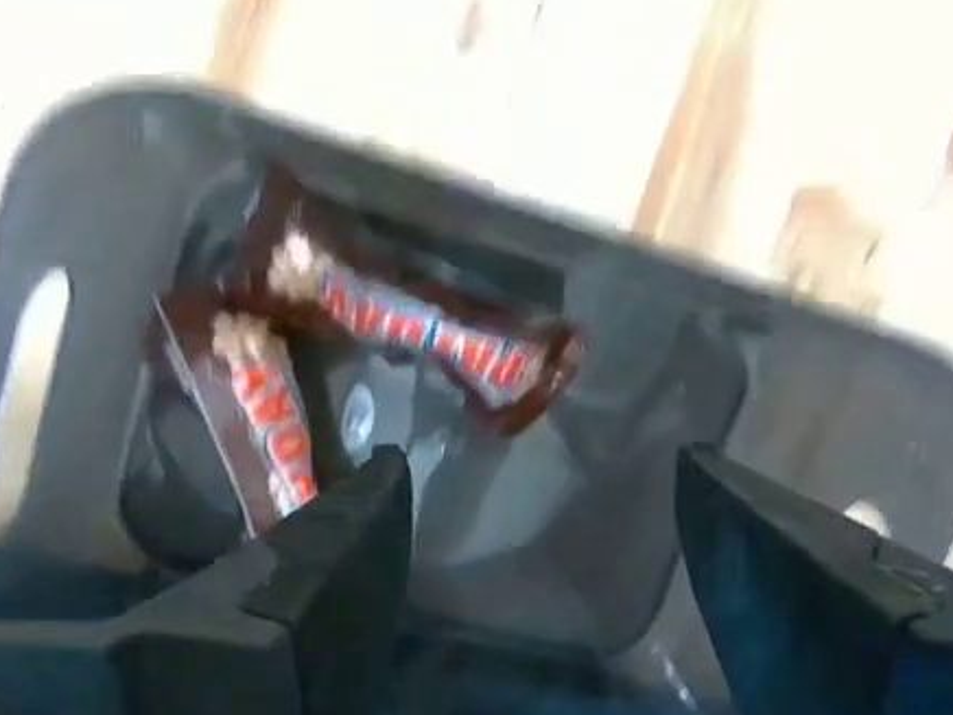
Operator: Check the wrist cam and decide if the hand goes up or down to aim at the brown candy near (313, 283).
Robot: up
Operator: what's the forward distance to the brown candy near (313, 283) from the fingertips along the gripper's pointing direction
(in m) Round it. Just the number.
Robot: 0.07
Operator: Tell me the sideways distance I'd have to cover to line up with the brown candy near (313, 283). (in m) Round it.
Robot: left 0.05
